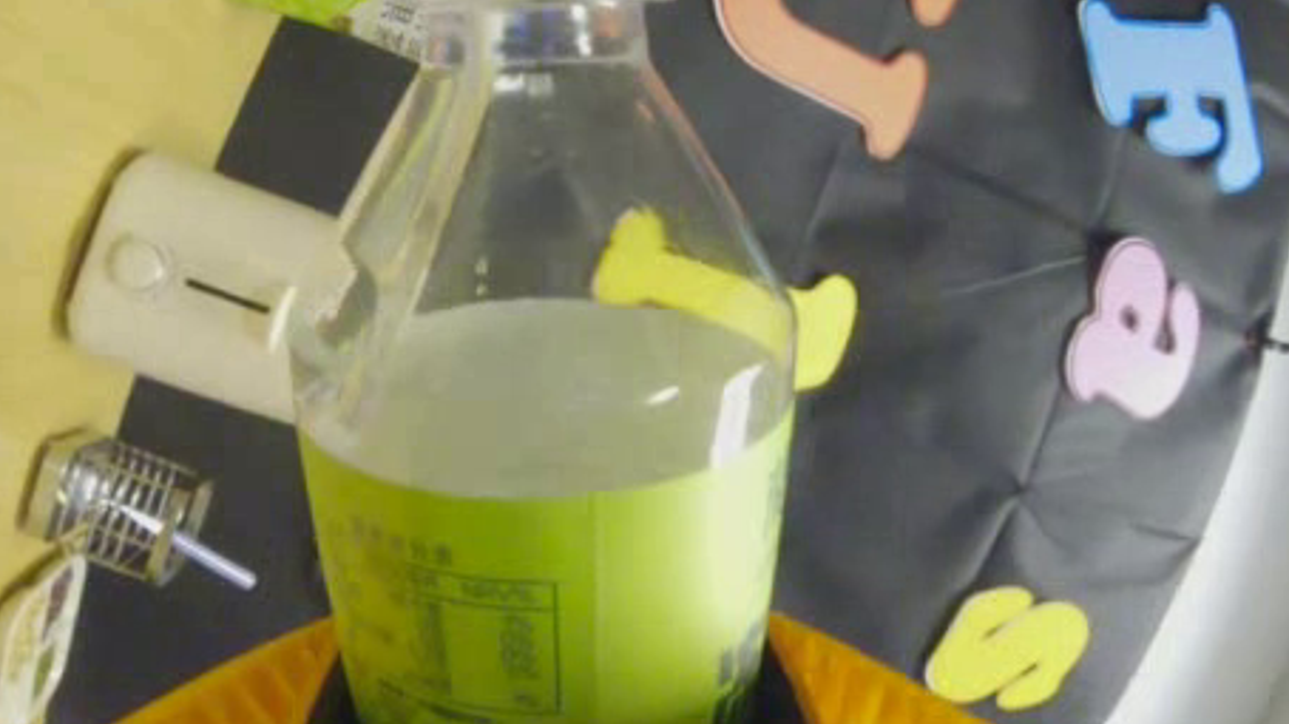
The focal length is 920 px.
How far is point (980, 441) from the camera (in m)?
0.95
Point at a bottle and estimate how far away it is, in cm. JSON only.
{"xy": [549, 430], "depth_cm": 8.9}
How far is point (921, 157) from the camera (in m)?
0.93
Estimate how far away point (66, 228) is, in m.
0.55
